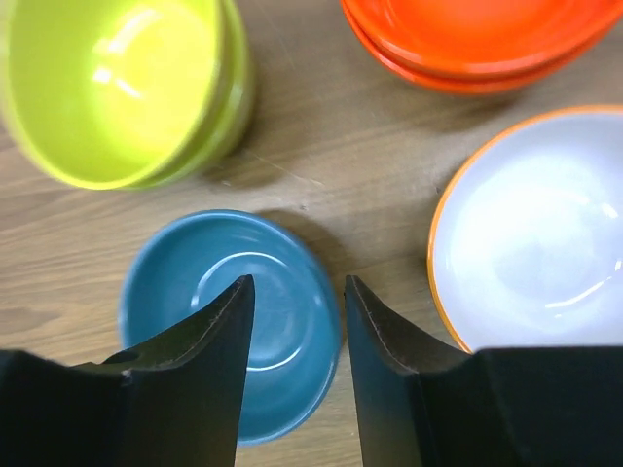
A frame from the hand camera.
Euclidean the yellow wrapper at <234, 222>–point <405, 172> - Not in this picture
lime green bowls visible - YES
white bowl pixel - <535, 234>
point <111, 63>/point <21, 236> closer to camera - Point <111, 63>
